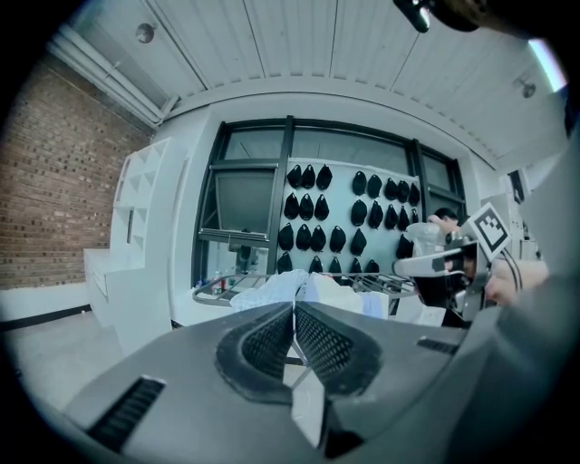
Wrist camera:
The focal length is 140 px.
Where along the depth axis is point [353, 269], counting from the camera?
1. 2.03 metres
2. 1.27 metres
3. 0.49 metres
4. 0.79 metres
2
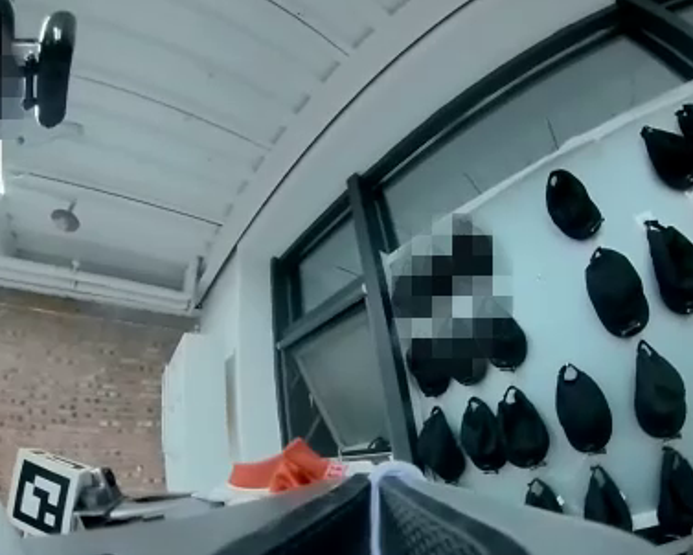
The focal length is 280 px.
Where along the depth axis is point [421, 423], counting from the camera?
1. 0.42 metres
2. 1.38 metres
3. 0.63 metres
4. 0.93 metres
4
